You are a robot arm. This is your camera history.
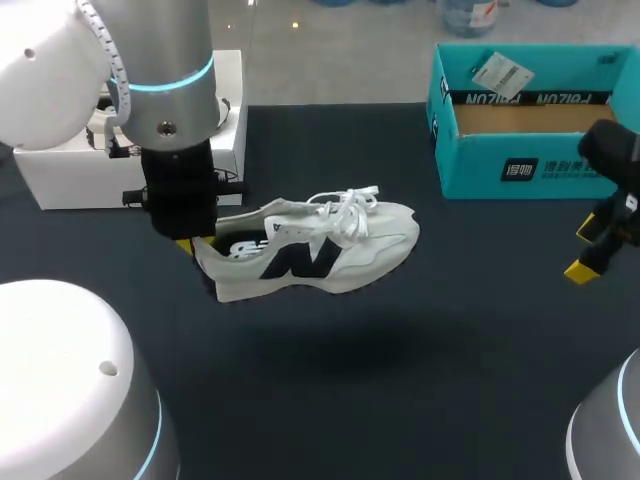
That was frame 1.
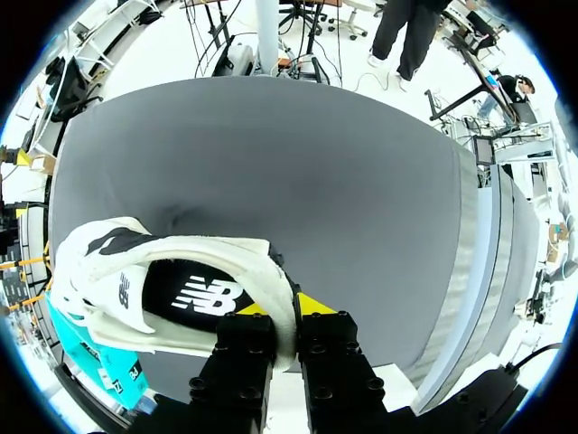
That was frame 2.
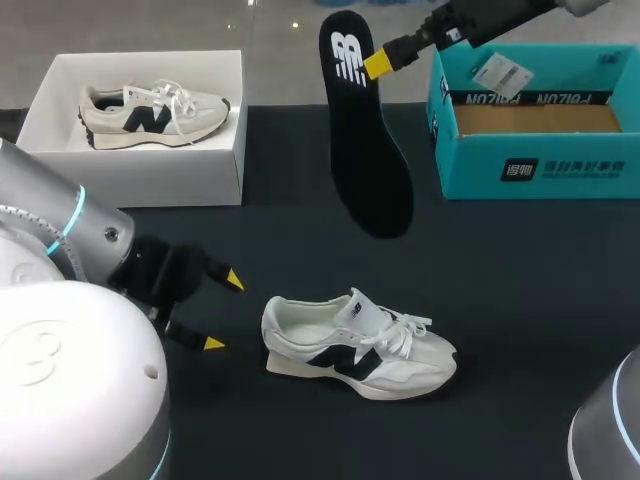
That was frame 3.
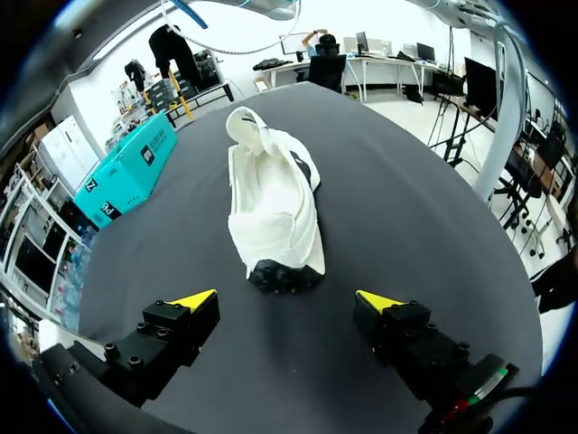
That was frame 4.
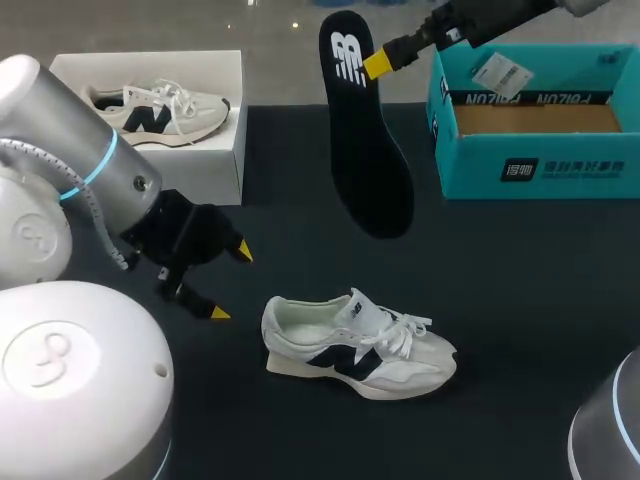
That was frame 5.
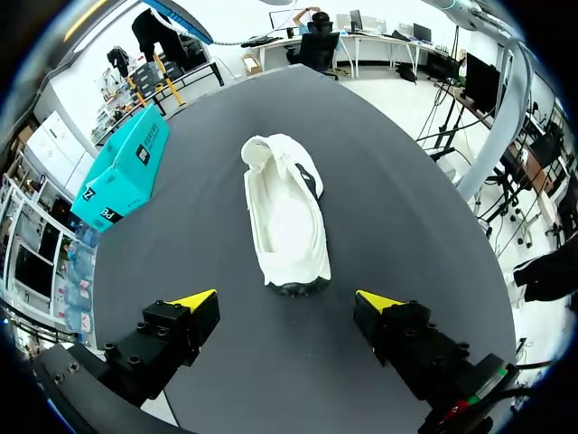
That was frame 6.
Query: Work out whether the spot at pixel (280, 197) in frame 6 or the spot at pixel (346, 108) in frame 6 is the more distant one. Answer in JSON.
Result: {"estimate": "spot at pixel (346, 108) in frame 6"}
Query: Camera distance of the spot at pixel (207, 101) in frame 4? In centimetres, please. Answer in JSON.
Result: {"estimate_cm": 253}
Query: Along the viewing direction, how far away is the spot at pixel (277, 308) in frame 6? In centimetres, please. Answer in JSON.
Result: {"estimate_cm": 25}
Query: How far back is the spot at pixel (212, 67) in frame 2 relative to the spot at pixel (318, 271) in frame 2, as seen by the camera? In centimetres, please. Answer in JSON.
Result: {"estimate_cm": 27}
